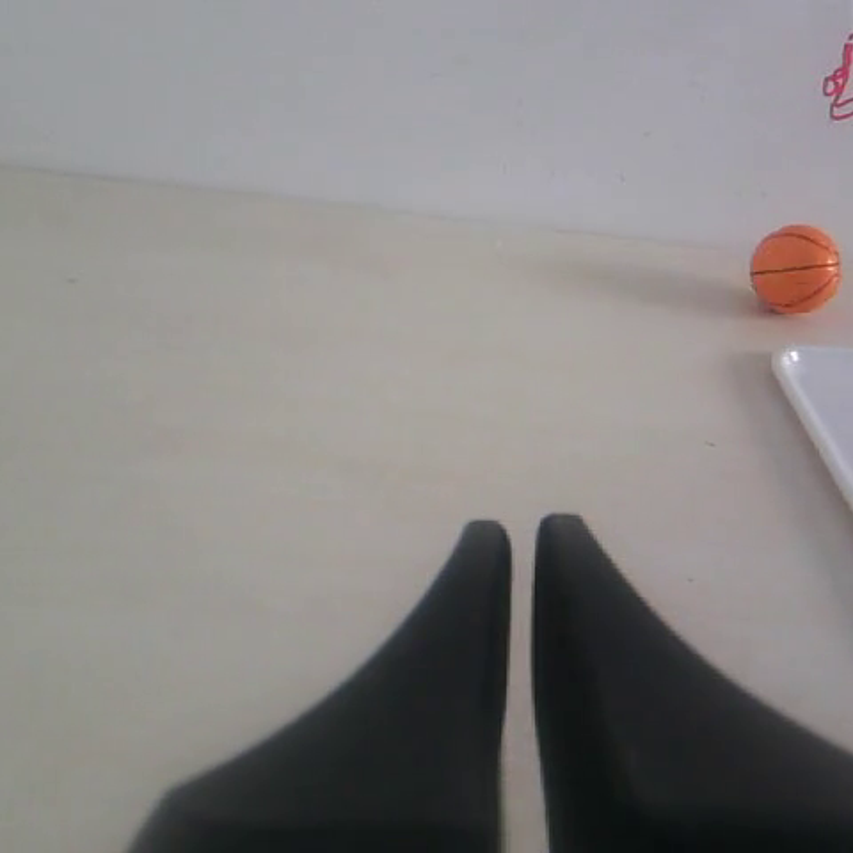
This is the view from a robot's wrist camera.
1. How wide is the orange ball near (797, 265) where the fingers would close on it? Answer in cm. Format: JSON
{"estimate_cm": 5.7}
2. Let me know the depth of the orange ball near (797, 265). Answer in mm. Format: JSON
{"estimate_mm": 596}
